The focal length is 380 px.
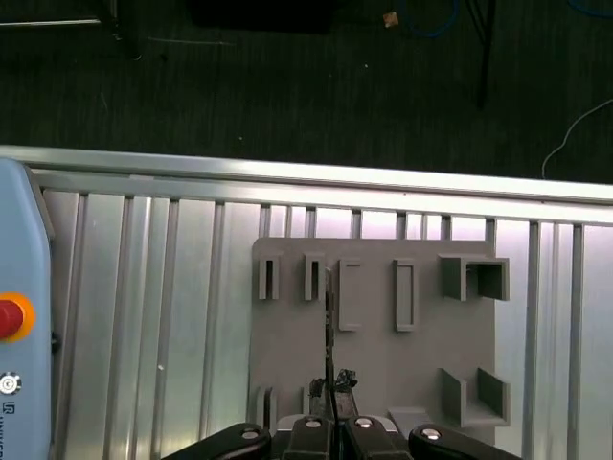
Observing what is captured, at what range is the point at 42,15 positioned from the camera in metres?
1.158

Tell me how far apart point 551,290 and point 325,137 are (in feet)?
2.906

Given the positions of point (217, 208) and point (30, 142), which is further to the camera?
point (30, 142)

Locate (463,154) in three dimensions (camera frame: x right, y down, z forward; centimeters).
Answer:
(47.8, -24.3, 114.3)

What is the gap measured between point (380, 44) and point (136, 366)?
114.9 centimetres

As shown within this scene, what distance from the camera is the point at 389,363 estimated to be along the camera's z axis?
1.045 ft

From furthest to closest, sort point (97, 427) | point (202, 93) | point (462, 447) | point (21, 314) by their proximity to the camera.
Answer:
point (202, 93), point (97, 427), point (21, 314), point (462, 447)

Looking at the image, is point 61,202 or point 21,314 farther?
point 61,202

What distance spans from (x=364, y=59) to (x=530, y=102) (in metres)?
0.531

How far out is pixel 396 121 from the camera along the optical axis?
1.142 m

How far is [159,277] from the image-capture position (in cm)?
32.4

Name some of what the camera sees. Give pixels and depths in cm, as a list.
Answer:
- grey fixture tray (383, 356): 31.9 cm

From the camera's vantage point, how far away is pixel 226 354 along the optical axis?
0.322m

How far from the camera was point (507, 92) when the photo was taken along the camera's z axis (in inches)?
45.78

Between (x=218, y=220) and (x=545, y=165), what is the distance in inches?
46.24

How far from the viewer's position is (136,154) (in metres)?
0.327

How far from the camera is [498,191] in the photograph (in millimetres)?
332

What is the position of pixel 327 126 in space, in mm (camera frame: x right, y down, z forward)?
(66, -324, 1136)
